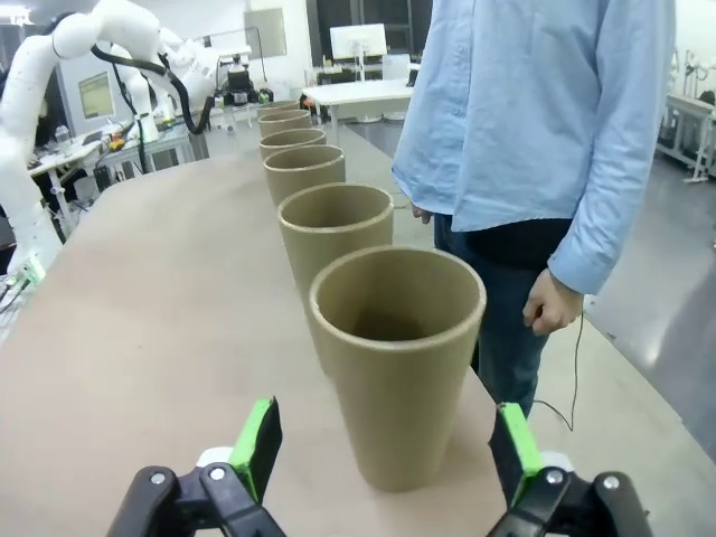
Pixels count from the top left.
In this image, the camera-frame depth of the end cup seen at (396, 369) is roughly 174 mm.
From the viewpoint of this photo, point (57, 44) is 579 mm away.
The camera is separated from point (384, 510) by 247 mm.
